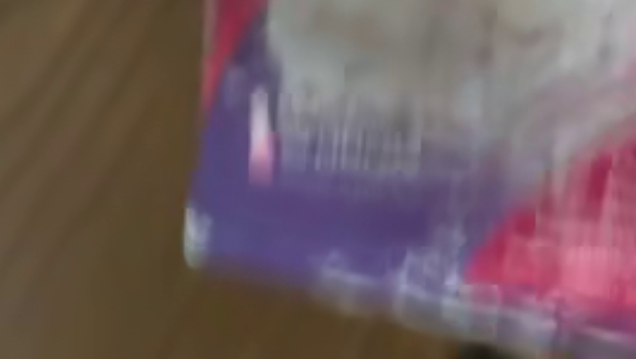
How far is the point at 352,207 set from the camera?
168 millimetres

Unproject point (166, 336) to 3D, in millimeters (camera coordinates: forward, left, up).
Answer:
(261, 51, -53)

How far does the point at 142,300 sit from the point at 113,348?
0.076 ft

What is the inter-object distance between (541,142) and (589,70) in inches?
0.57

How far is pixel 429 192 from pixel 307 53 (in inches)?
1.46

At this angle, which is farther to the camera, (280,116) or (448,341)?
(448,341)

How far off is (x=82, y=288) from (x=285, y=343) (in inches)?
3.23

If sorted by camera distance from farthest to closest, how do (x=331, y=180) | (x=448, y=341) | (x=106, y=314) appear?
(x=106, y=314) → (x=448, y=341) → (x=331, y=180)

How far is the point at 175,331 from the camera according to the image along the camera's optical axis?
0.851 feet

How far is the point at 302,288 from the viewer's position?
23.9 centimetres

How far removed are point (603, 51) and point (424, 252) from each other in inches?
1.95

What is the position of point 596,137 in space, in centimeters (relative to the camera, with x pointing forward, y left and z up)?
(14.6, -4.6, 0.7)

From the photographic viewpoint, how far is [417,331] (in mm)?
225

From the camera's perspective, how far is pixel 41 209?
28.0 cm

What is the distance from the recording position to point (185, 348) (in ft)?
0.85

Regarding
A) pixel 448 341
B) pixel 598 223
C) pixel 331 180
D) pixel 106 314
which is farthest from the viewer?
pixel 106 314

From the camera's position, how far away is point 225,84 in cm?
17.6

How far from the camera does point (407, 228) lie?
0.538 feet

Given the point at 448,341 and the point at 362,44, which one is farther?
the point at 448,341

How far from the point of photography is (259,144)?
0.572ft

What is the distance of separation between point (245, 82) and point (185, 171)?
0.281 ft

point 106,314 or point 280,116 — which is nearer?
point 280,116

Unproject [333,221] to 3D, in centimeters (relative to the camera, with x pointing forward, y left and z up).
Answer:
(17.1, -0.3, -0.9)
